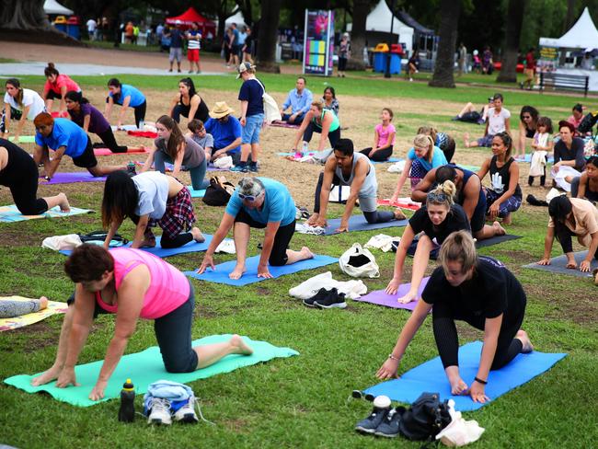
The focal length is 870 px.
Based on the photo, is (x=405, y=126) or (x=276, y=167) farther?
(x=405, y=126)

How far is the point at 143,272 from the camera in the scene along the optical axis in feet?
16.3

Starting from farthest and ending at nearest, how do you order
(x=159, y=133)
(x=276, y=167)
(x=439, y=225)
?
(x=276, y=167) → (x=159, y=133) → (x=439, y=225)

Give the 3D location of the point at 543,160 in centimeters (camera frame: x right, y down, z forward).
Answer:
(410, -107, 1456)

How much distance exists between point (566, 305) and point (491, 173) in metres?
3.72

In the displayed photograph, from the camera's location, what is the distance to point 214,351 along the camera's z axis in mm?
5738

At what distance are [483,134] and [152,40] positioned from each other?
4282 centimetres

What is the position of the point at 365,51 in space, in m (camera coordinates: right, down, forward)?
(3.95, -10.22, 51.41)

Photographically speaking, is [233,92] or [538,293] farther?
[233,92]

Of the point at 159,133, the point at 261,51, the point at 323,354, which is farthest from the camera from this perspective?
the point at 261,51

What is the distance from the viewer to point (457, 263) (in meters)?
5.01

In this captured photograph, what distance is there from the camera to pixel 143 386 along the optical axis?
5.24 metres

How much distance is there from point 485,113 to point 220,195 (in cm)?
1048

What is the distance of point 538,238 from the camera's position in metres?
10.8

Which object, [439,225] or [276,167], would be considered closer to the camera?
[439,225]

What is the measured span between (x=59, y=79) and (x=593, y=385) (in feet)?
42.9

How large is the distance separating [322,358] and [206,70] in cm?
3074

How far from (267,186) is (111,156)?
291 inches

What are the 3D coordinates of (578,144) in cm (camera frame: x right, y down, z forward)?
(444, -127, 1380)

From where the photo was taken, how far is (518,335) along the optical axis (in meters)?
6.38

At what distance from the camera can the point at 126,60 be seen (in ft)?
124

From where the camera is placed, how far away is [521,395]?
551cm

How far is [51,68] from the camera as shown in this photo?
16.0 metres
